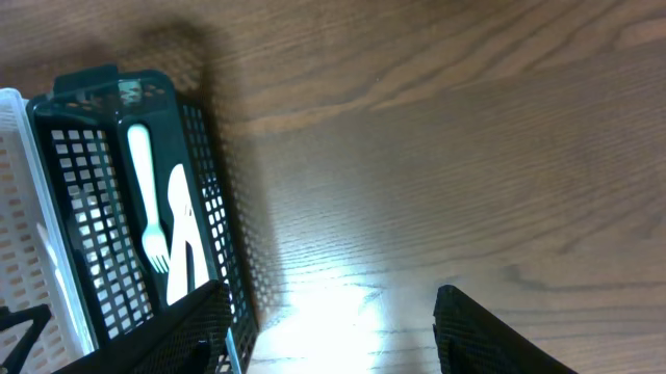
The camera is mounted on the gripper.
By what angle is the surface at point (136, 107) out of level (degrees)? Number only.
83
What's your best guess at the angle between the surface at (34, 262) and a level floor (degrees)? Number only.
84
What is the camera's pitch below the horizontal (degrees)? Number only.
80
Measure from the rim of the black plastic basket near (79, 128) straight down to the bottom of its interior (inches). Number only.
3
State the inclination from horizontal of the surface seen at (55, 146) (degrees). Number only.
89
